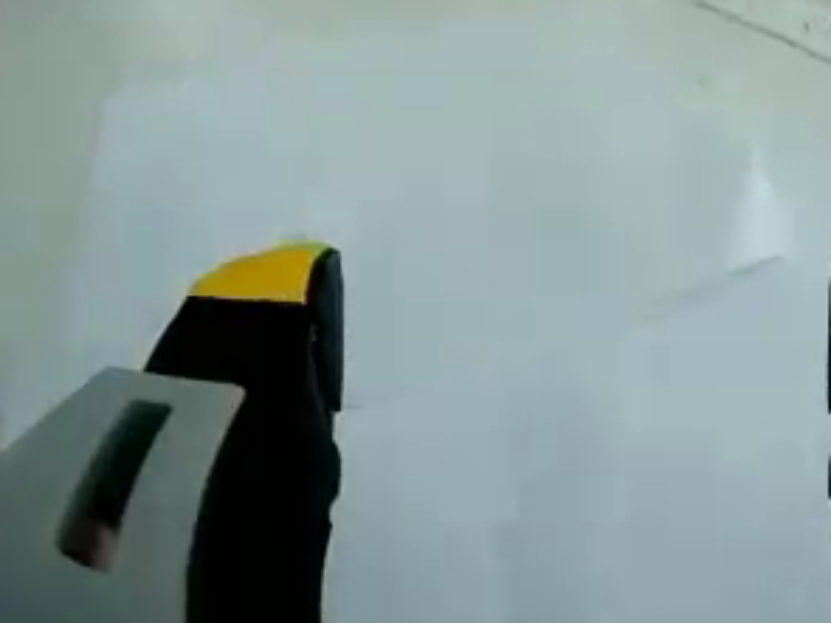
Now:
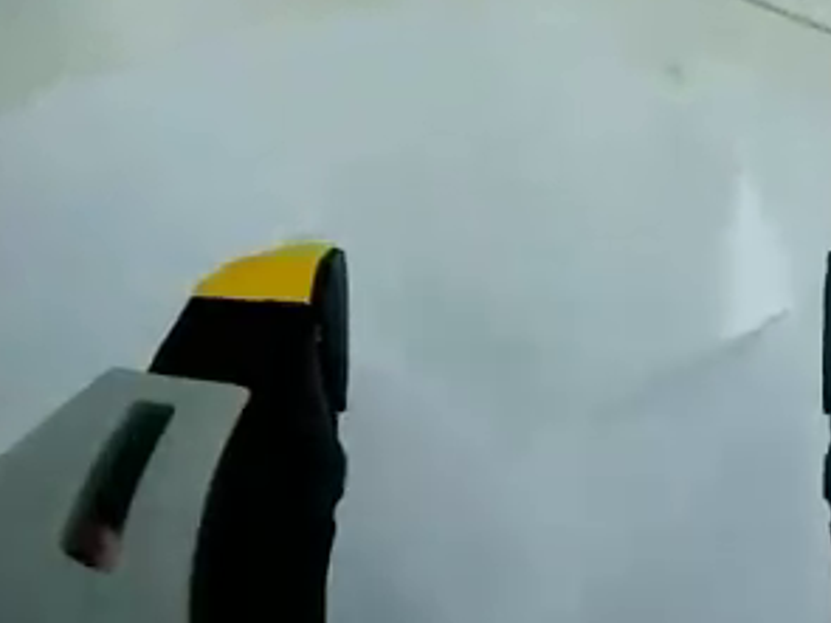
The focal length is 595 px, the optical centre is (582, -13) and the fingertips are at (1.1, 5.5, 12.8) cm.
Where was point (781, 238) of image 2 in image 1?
[784, 254]
